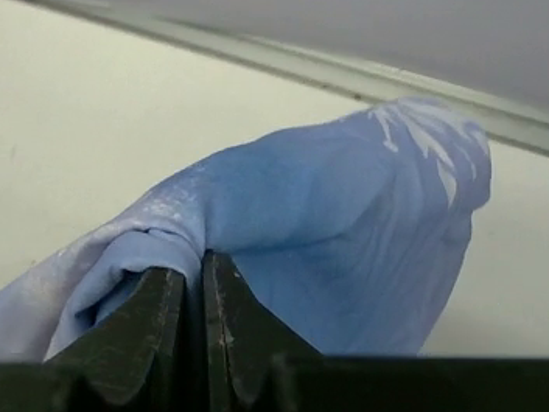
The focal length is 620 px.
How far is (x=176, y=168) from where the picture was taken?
1.959 feet

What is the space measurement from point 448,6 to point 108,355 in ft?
1.680

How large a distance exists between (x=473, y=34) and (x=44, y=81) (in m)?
0.446

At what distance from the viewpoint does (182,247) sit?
0.434 feet

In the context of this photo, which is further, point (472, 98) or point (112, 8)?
point (112, 8)

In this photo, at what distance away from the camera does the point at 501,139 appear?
1.945 ft

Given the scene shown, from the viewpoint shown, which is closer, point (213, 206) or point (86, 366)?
point (86, 366)

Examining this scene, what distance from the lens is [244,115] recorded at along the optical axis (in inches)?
24.47

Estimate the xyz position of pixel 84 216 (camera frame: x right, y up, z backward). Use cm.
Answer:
(-18.4, -1.1, -57.9)

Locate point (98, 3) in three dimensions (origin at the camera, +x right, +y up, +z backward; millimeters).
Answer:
(-213, 247, -715)

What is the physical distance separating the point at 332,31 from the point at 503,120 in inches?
7.15

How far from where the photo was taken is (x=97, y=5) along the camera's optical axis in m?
0.715

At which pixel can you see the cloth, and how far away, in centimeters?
[324,226], 17.3 centimeters

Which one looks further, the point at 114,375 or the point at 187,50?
the point at 187,50

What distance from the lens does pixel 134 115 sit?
631 millimetres

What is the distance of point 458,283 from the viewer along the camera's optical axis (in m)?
0.531

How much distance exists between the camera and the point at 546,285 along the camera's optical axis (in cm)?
52.8

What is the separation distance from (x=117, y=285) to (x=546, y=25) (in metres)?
0.478
